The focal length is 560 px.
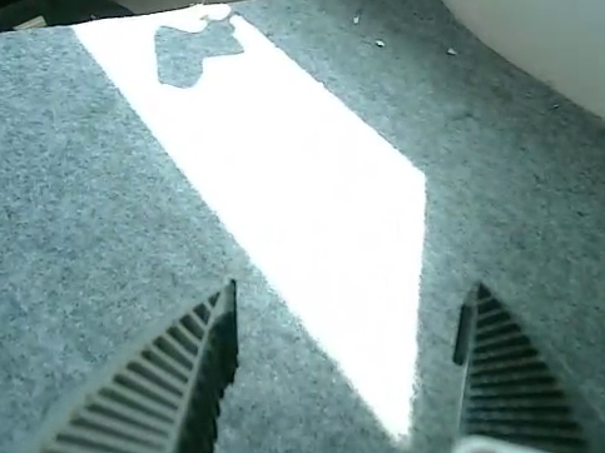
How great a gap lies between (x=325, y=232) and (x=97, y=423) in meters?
0.251

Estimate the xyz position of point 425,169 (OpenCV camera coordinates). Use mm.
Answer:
(85, -40, 393)

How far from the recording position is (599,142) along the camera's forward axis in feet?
1.517

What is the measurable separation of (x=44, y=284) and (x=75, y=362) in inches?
1.81

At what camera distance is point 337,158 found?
383 mm

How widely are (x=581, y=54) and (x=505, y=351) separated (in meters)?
0.466

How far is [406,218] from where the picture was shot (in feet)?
1.162

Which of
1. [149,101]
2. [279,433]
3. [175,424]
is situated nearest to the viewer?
[175,424]

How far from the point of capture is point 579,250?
363mm

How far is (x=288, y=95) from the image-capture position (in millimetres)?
425

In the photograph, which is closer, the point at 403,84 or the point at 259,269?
the point at 259,269

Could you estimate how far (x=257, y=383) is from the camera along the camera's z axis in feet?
0.845

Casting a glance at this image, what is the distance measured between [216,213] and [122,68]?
15.9 cm

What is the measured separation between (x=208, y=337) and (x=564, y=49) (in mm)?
493

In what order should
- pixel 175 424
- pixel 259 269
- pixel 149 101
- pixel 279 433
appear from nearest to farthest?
pixel 175 424
pixel 279 433
pixel 259 269
pixel 149 101

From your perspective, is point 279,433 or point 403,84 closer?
point 279,433

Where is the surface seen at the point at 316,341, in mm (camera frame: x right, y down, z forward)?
(7, 56, 279)

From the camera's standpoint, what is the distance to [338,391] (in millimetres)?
263

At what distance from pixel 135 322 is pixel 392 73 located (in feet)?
1.032

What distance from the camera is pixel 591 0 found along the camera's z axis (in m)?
0.464

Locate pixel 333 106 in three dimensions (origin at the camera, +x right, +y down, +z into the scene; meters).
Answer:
(0.024, -0.091, 0.426)

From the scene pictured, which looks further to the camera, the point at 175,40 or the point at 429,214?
the point at 175,40

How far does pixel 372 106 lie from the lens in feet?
1.430
